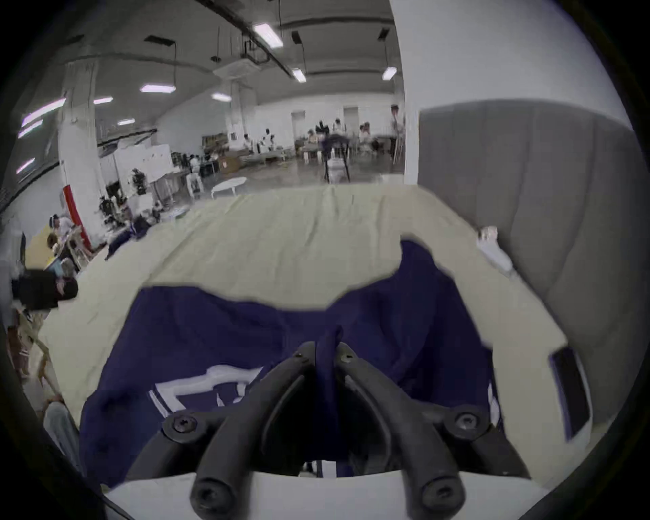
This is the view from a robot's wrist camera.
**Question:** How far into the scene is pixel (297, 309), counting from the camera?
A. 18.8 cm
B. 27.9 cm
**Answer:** B

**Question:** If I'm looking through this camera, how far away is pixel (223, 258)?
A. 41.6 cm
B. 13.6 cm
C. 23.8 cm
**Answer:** A

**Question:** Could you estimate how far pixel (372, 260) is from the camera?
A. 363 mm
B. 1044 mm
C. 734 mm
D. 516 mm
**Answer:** A

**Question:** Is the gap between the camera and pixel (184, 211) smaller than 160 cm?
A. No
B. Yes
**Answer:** B

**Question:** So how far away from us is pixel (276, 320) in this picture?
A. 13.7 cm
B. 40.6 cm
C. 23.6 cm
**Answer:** C

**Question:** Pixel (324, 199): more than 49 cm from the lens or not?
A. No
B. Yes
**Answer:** B

